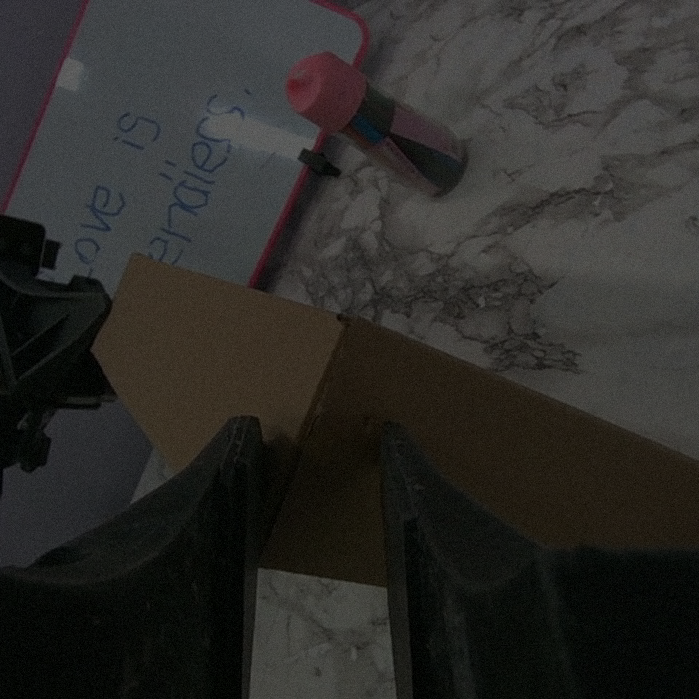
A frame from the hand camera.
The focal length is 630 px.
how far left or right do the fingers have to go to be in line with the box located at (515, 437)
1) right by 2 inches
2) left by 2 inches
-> 1
